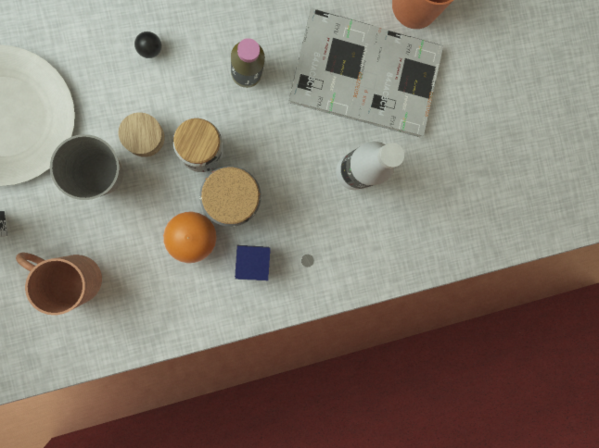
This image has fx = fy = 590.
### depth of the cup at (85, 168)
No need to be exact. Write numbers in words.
Thirty-five inches

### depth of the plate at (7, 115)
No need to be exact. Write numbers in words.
Thirty-five inches

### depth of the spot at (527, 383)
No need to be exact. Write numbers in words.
Forty-six inches

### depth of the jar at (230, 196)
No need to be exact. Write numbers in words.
Thirty-two inches

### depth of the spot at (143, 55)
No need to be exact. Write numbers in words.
Thirty-five inches

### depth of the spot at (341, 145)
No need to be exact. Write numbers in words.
Thirty-seven inches

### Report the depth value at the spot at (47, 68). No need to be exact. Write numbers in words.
Thirty-five inches

